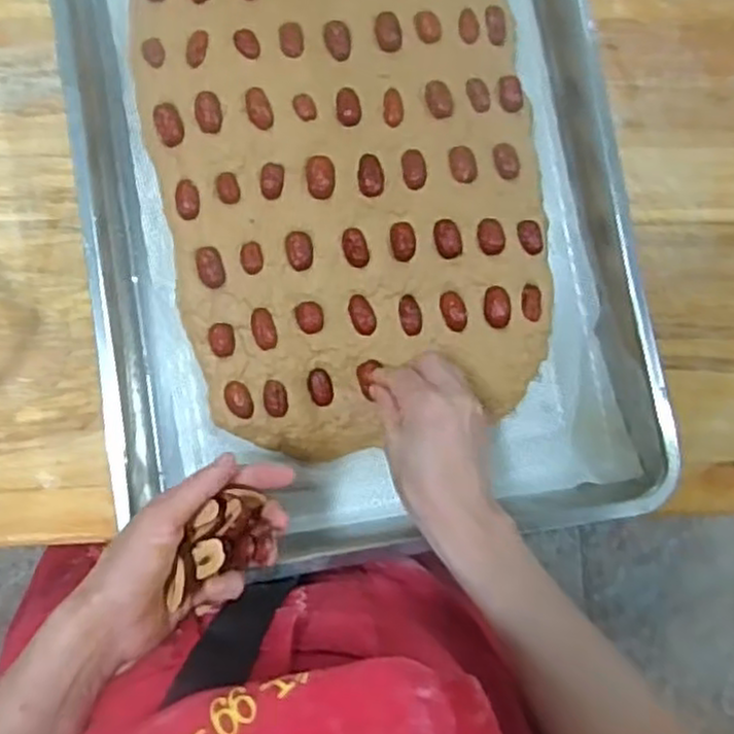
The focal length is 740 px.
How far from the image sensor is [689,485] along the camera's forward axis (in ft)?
2.12

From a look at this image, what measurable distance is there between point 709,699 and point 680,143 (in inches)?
49.56

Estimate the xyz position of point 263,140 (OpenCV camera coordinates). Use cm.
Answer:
(-8.0, -17.0, 53.7)

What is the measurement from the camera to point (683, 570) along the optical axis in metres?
1.56

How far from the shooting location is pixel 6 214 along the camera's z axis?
1.736 feet

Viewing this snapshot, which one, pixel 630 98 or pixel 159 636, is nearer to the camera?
pixel 159 636

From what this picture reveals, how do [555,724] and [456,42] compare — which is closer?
[555,724]

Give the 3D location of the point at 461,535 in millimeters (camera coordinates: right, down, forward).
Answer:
(51, 96, 451)

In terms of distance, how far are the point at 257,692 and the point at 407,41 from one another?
45.4 cm

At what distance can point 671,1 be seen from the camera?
2.093 ft

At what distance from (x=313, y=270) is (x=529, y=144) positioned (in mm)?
199

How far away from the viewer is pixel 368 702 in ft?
1.06

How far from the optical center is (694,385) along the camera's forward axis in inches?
25.64

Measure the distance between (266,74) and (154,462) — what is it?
11.80 inches

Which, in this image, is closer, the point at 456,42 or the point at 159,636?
the point at 159,636

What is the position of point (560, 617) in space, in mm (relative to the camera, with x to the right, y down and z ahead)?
(101, 133, 433)

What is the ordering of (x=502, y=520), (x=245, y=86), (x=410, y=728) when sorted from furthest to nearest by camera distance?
1. (x=245, y=86)
2. (x=502, y=520)
3. (x=410, y=728)

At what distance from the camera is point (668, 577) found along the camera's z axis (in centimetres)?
156.1

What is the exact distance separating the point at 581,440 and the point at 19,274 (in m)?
0.45

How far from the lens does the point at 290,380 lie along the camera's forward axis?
542mm

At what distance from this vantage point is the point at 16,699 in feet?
1.22

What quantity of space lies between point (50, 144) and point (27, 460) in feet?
0.79

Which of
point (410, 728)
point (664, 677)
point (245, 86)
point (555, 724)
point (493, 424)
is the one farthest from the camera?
point (664, 677)
